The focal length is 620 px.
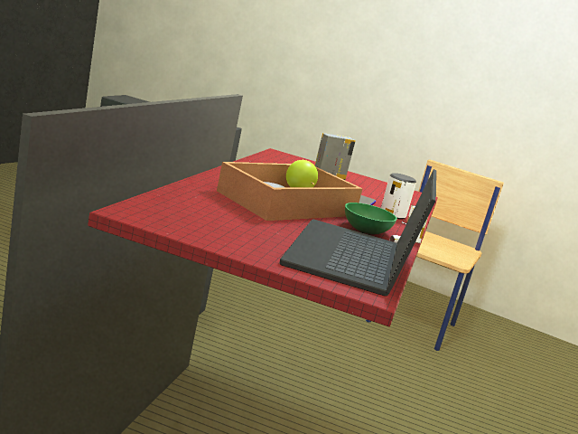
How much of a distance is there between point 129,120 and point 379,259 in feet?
2.295

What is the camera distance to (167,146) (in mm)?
1756

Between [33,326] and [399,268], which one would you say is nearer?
[399,268]

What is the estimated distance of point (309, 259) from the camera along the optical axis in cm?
119.1

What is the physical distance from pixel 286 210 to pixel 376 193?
549 millimetres

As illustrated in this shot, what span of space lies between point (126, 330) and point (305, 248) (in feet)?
2.764

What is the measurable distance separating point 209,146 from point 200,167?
0.262ft

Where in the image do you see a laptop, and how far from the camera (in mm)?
[358, 250], 1309 mm

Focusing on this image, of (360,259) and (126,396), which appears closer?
(360,259)

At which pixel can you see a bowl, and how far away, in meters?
[370, 212], 1.551 meters

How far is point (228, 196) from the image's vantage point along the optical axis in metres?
1.501

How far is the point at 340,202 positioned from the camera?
5.069ft

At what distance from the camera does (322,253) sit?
1.242 m

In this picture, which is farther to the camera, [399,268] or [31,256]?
[31,256]

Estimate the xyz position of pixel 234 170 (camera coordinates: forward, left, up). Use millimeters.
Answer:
(1482, 129, 110)

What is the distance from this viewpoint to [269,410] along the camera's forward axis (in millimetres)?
2334

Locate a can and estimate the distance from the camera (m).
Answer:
(398,194), 1.645 m

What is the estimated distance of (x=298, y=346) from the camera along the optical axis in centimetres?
284.4

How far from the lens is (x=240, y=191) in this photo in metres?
1.467

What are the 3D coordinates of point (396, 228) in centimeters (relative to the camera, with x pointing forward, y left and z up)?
(157.9, -27.3, -2.9)
